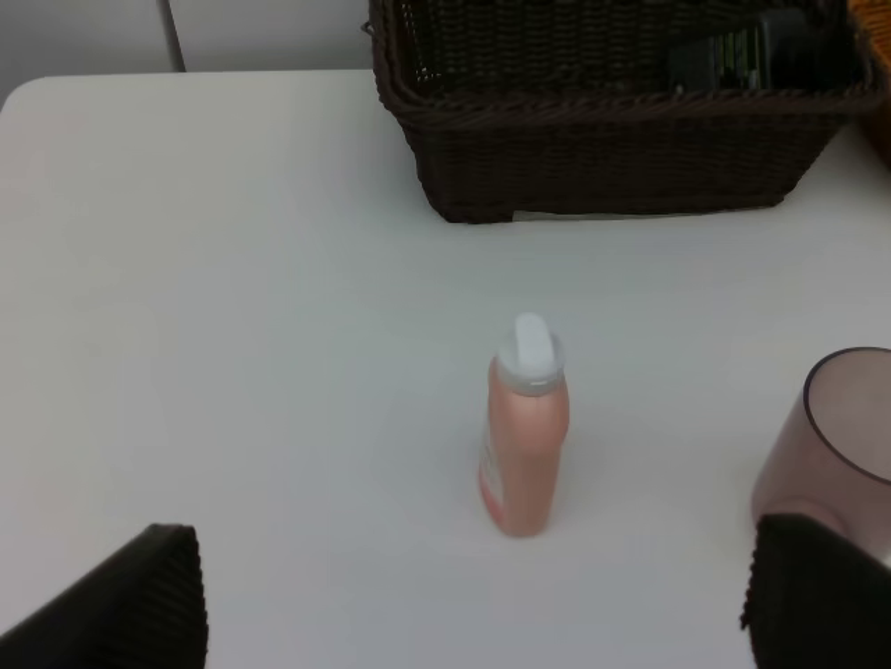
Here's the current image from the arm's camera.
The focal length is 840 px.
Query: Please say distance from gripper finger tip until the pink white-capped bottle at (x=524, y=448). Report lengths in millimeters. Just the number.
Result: 224
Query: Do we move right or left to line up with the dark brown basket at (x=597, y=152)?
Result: right
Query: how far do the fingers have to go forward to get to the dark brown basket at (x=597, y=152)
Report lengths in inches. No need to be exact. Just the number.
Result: 15
